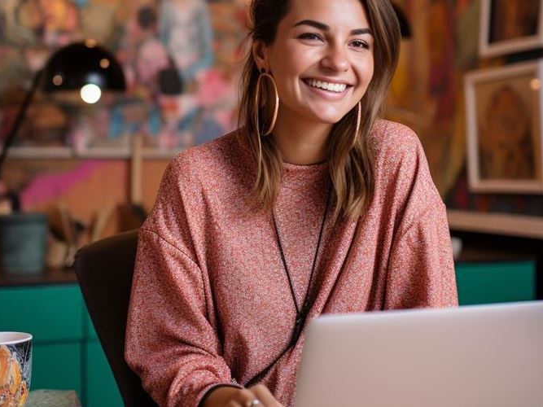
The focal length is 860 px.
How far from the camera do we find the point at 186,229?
1.46m

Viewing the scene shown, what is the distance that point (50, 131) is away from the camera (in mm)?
3051

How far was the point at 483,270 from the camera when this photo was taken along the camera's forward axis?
9.19ft

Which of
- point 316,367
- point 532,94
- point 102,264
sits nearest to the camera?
point 316,367

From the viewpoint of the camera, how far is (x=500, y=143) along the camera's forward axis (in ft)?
9.31

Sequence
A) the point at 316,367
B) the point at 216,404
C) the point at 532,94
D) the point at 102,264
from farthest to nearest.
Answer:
the point at 532,94
the point at 102,264
the point at 216,404
the point at 316,367

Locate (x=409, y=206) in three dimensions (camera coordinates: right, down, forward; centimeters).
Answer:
(23, 0, 147)

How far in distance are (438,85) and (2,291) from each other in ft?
5.67

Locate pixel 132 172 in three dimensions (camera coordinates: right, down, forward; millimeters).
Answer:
(-510, -115, 3160)

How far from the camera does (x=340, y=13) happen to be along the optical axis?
144 cm

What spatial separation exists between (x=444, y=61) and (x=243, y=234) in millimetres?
1924

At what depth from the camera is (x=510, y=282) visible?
2.81 m

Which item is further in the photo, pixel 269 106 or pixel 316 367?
pixel 269 106

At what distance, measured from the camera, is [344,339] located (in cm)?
89

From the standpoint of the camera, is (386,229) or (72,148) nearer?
(386,229)

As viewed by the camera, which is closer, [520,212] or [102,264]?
[102,264]

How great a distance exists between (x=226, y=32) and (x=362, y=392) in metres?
2.51

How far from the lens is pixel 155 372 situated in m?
1.37

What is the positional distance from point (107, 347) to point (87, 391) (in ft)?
3.98

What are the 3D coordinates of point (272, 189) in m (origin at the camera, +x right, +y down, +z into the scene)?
(0.00, -0.02, 1.50)

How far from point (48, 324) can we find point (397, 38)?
147 cm

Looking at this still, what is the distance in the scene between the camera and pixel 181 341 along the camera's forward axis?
1.39m

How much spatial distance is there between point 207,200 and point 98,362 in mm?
1273
